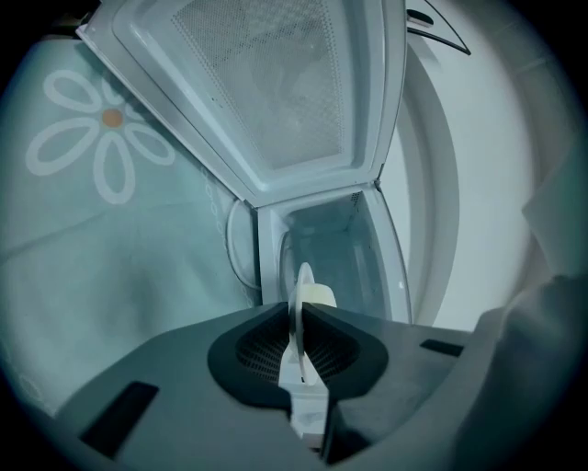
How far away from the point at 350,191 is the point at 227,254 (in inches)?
9.21

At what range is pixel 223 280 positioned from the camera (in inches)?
7.04

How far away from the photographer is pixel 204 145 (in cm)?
13.5

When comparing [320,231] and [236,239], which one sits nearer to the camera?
[236,239]

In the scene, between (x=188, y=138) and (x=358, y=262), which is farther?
(x=358, y=262)

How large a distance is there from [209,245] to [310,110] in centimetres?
20.2

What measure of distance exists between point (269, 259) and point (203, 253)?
0.118 meters

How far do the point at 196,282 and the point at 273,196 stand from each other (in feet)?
0.592

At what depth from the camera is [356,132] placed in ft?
0.461

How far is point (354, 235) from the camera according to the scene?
0.419 meters

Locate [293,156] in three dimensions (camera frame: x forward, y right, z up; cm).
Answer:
(17.9, -0.1, 11.0)

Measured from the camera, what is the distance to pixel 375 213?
0.219m

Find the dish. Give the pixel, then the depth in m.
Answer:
(300, 308), 0.097 m

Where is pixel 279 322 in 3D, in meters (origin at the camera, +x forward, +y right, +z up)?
(0.085, -0.010, -0.059)

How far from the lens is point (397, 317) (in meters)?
0.167

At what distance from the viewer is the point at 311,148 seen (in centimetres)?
16.8

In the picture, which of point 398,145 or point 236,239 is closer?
point 236,239

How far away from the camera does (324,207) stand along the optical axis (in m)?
0.291
